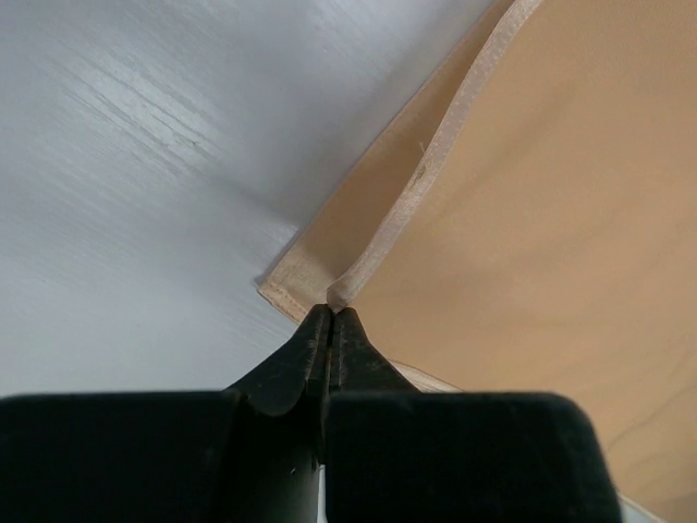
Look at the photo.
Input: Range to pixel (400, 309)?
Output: Roughly 20.2 cm.
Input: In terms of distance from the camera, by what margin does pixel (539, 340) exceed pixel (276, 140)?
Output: Roughly 7.5 cm.
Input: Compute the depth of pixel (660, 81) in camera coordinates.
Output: Roughly 16.3 cm.
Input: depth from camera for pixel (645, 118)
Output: Roughly 17.0 cm.
